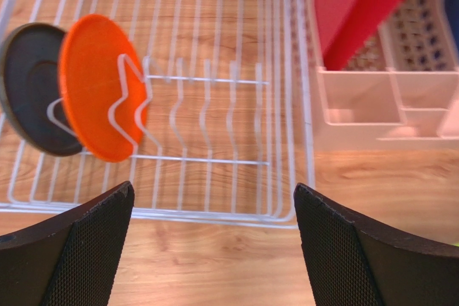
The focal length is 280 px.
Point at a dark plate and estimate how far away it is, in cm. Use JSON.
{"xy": [26, 71], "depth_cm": 26.0}
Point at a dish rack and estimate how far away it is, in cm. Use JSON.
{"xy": [215, 168], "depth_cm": 35.4}
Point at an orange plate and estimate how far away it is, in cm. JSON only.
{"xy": [96, 41], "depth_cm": 26.7}
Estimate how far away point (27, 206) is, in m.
0.328
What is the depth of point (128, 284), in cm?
31.1
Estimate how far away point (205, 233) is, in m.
0.330
